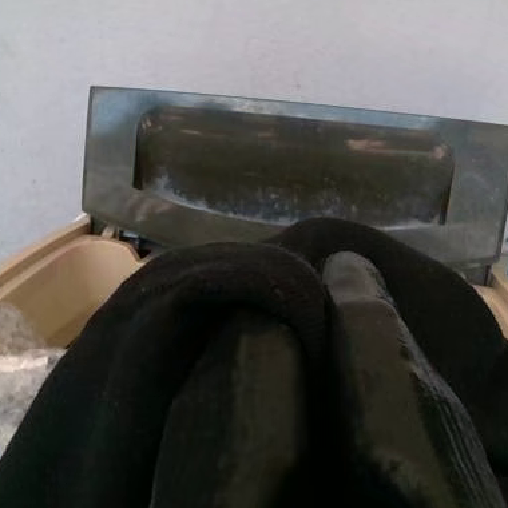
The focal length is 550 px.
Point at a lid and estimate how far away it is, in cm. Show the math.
Pixel: (185, 166)
Edge pixels: (86, 157), (507, 203)
Span in pixels = sqrt((507 - 86)^2 + (203 - 157)^2) = 424 px
Real span: about 42.9 cm
Distance = focal length * real span / span in pixels = 550 * 42.9 / 424 = 55.6 cm
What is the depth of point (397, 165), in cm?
52.9
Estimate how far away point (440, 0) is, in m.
0.652
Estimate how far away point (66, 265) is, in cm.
55.1
